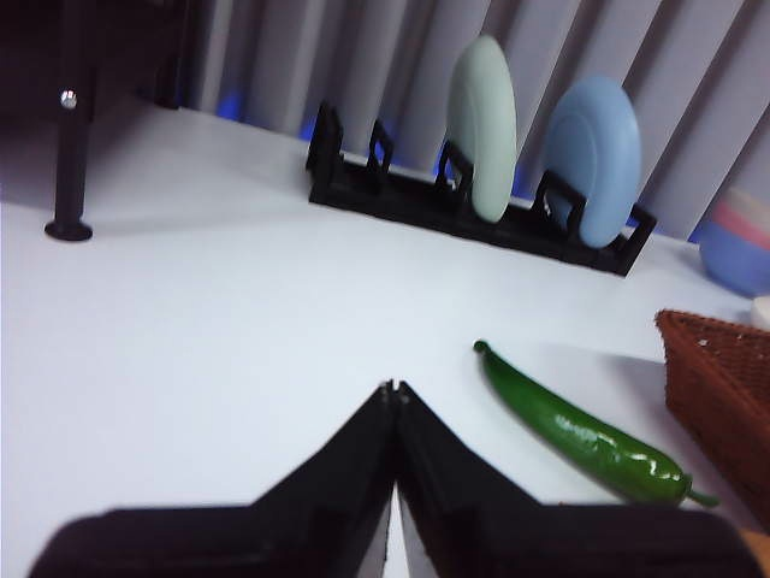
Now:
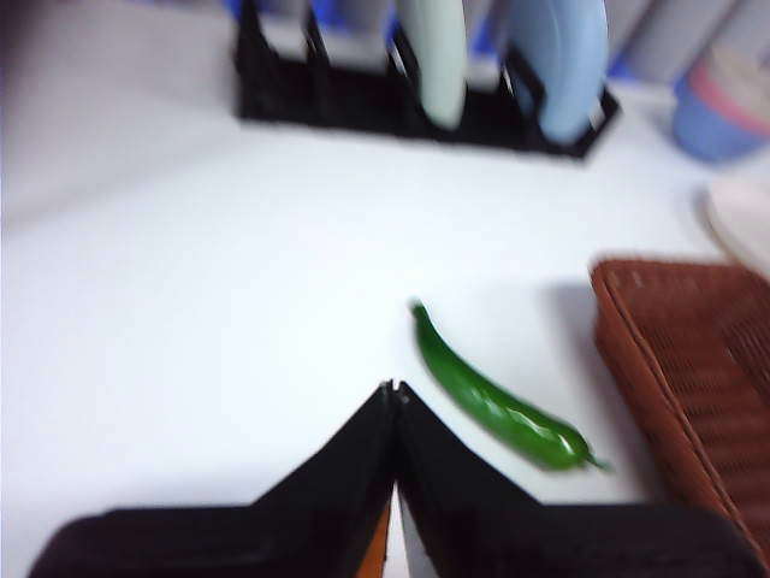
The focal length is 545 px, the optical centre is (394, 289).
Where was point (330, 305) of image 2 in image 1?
[396, 339]
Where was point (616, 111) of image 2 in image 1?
[649, 221]
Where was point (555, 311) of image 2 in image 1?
[621, 377]
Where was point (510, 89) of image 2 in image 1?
[548, 210]
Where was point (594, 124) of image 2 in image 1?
[628, 235]
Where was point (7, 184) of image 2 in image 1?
[105, 214]
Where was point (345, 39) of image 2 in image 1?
[398, 171]
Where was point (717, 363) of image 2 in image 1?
out of view
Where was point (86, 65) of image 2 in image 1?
[182, 154]
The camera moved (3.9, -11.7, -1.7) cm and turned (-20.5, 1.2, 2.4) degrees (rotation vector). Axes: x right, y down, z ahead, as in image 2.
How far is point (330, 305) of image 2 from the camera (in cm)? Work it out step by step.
Same point in image 1: (396, 339)
Lens distortion: small
Corrected for the turn = (396, 339) rotated by (20.5, -1.2, -2.4) degrees = (382, 140)
Shift in y = 140 - 305 = -165 px
Pixels from centre = 140 - 289 = -149 px
Depth = (focal length * move down - pixels from centre * move ahead) / shift = (545 * (-11.7) - (-149) * (-1.7)) / (-165) = (-6376.5 - 253.3) / (-165) = -6629.8 / (-165) = 40.2 cm
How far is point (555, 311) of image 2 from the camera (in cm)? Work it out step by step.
Same point in image 1: (621, 377)
Lens distortion: small
Corrected for the turn = (621, 377) rotated by (20.5, -1.2, -2.4) degrees = (609, 170)
Shift in y = 170 - 311 = -141 px
Pixels from centre = 170 - 289 = -119 px
Depth = (focal length * move down - pixels from centre * move ahead) / shift = (545 * (-11.7) - (-119) * (-1.7)) / (-141) = (-6376.5 - 202.3) / (-141) = -6578.8 / (-141) = 46.7 cm
